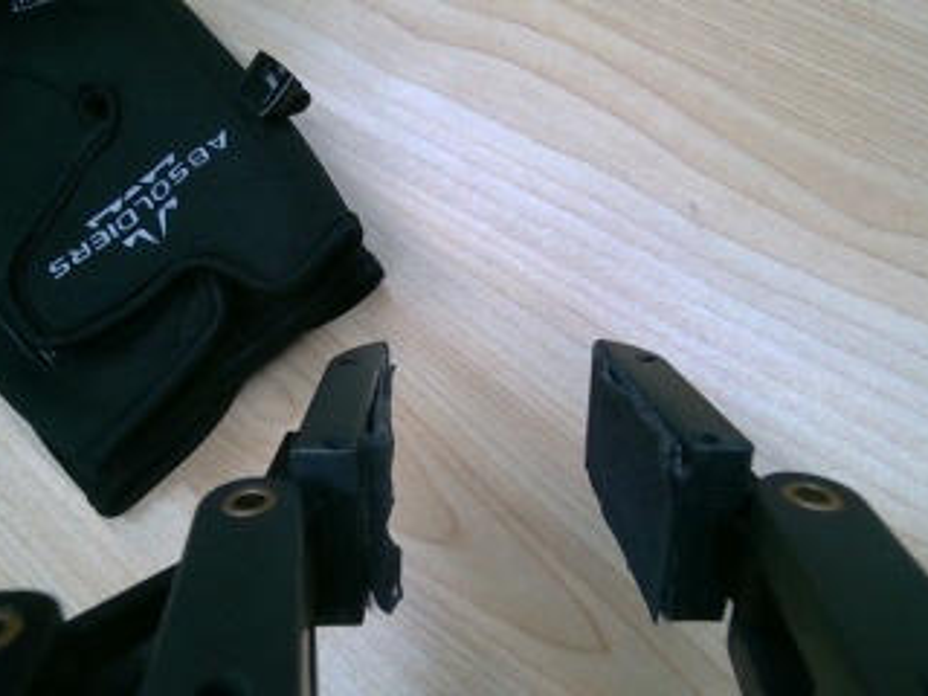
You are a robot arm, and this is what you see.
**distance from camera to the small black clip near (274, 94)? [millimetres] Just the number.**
147

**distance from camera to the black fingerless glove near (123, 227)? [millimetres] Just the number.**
143

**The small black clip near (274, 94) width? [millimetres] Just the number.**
16

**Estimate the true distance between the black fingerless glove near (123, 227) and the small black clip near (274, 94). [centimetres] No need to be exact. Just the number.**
5

